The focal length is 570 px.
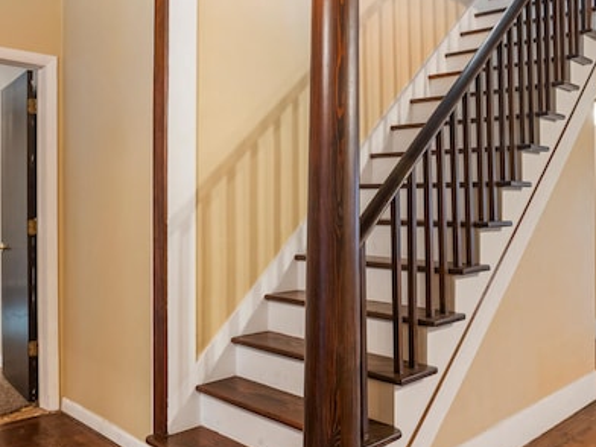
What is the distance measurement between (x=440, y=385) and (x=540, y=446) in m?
1.02

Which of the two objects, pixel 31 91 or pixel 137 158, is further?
pixel 31 91

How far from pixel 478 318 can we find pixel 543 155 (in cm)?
101

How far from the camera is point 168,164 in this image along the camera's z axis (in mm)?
2510

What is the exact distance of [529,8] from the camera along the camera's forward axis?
2816 mm

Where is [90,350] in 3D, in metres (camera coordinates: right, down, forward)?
(-1.13, 0.69, 3.11)

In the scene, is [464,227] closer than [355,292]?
No

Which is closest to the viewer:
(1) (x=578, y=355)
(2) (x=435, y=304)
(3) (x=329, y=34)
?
(3) (x=329, y=34)

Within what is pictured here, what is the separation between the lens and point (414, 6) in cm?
391

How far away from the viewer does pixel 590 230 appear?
3.62 meters

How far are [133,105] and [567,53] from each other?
7.93 ft

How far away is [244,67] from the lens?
281 cm

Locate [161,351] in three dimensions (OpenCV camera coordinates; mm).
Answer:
(-608, 573, 2554)

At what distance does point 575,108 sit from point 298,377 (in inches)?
88.2

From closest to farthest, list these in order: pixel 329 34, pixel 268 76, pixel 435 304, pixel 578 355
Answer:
pixel 329 34 → pixel 435 304 → pixel 268 76 → pixel 578 355

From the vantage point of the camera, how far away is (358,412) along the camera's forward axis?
6.04 feet

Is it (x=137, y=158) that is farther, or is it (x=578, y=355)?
(x=578, y=355)

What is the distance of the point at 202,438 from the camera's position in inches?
98.8

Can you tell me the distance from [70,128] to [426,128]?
2.06 meters

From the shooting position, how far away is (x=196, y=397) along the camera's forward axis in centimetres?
263

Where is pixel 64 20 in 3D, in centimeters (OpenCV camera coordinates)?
(-135, -118, 327)

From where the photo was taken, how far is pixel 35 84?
3.35 metres

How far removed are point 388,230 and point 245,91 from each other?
3.32 feet
